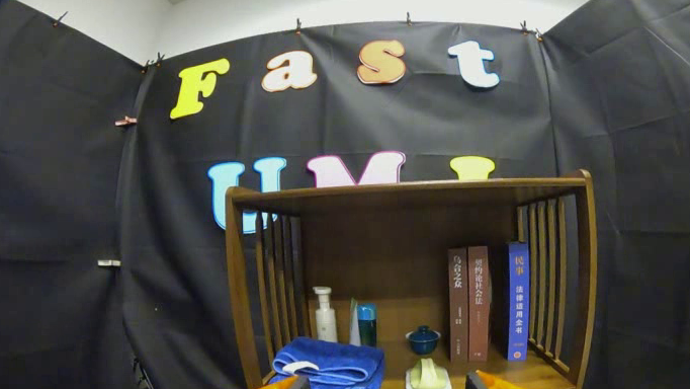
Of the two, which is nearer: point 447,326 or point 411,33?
point 447,326

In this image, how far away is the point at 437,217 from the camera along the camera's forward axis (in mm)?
756

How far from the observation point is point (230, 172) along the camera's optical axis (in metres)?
1.20

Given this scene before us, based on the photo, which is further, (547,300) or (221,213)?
(221,213)

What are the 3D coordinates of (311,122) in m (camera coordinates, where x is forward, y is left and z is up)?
(1.210, 0.130, 0.311)

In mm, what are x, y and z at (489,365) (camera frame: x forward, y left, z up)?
(510, -271, -369)

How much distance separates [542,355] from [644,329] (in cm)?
50.3

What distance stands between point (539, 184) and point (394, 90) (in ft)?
2.95

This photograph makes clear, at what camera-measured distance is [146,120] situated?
129.5 cm

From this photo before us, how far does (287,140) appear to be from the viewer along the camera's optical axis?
120.5 centimetres

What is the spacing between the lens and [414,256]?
75.0 centimetres

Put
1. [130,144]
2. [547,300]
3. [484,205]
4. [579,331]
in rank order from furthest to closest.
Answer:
[130,144] > [484,205] > [547,300] > [579,331]

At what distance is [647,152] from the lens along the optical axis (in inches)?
26.75

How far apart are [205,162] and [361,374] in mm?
1070

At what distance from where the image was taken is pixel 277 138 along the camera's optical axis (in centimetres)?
121.2

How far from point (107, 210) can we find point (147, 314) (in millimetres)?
519

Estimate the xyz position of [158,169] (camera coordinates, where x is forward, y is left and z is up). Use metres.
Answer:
(1.225, 0.777, 0.147)

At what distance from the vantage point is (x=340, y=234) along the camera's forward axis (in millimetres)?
795

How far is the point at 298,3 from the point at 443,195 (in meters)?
1.54

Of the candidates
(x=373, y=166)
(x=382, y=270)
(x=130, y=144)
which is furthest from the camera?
(x=130, y=144)

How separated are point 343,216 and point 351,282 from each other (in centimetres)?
18.3

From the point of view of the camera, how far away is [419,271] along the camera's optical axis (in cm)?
74.1

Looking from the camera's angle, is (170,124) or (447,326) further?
(170,124)
